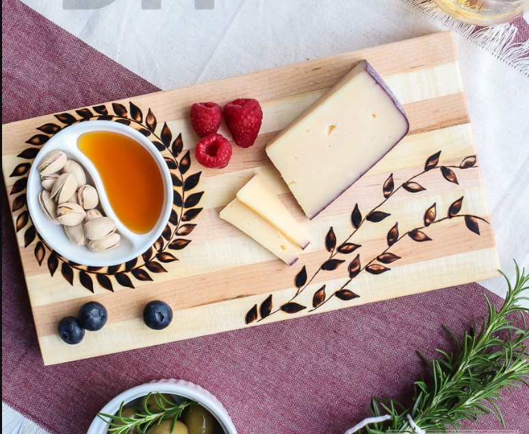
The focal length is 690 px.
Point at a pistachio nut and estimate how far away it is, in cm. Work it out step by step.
Position in the image: (104, 243)
Edge pixels: (87, 247), (120, 238)
Span in the image = √((120 - 87)² + (247 - 238)²) = 34 px
True span ≈ 1.8 cm
Distance = focal length × true span / span in the image = 690 × 1.8 / 34 = 36.5 cm
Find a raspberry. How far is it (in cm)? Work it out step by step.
Position in the image: (243, 120)
Edge pixels: (241, 98), (246, 147)
Span in the image = √((246 - 241)² + (147 - 98)²) = 49 px
True span ≈ 2.6 cm
Distance = focal length × true span / span in the image = 690 × 2.6 / 49 = 36.6 cm
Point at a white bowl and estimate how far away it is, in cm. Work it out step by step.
Position in the image: (171, 389)
Edge pixels: (101, 409), (219, 402)
Span in the image = √((219 - 101)² + (409 - 402)²) = 118 px
True span ≈ 6.4 cm
Distance = focal length × true span / span in the image = 690 × 6.4 / 118 = 37.4 cm
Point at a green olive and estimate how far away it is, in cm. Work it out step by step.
Position in the image: (168, 428)
Edge pixels: (147, 430), (187, 427)
Span in the image = √((187 - 147)² + (430 - 427)²) = 40 px
True span ≈ 2.2 cm
Distance = focal length × true span / span in the image = 690 × 2.2 / 40 = 38.0 cm
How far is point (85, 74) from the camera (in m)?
0.397
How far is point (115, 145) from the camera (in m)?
0.367
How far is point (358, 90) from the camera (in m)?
0.363
